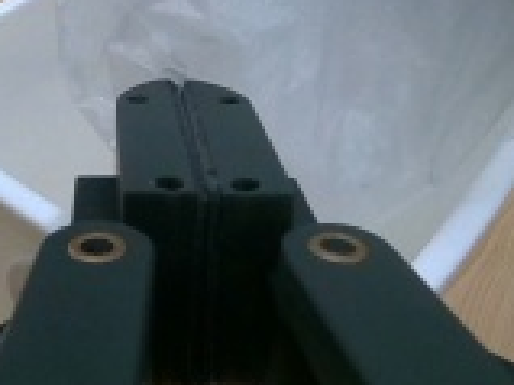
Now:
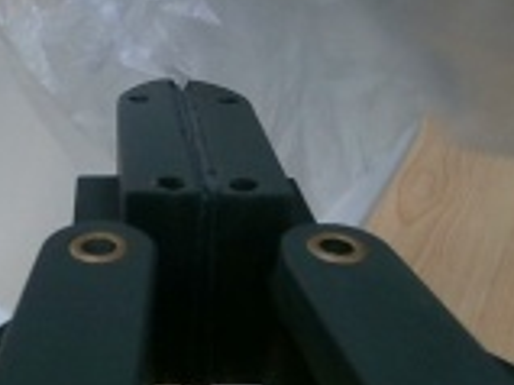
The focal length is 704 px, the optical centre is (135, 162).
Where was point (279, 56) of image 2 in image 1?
[417, 28]
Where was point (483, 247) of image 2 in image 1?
out of view
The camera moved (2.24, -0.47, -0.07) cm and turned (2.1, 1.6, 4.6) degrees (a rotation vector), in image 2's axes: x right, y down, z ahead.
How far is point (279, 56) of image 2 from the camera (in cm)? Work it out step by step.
In image 1: (417, 28)
Lens distortion: small
Without the rotation = (417, 28) rotated by (-2.1, -1.6, -4.6) degrees = (382, 35)
Shift in x = 382 - 279 = 103 px
Pixels from centre = 382 - 135 = 247 px
Depth = (focal length * move right - pixels from centre * move ahead) / shift = (704 * 2.24 - 247 * (-0.07)) / 103 = (1576.96 - (-17.29)) / 103 = 1594.25 / 103 = 15.5 cm
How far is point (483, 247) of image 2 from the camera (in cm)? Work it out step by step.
In image 1: out of view, so can't triangulate
Estimated depth ~ 32.9 cm
